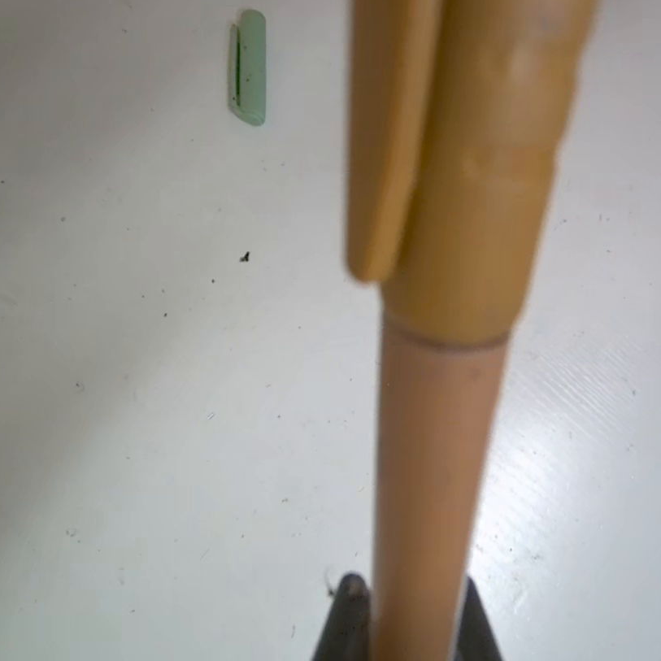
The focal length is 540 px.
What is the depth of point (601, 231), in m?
0.327
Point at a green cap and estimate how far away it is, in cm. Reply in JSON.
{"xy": [251, 67], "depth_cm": 27.8}
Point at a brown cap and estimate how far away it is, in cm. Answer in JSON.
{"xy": [489, 105], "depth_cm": 4.3}
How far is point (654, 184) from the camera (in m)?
0.350
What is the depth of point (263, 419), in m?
0.243
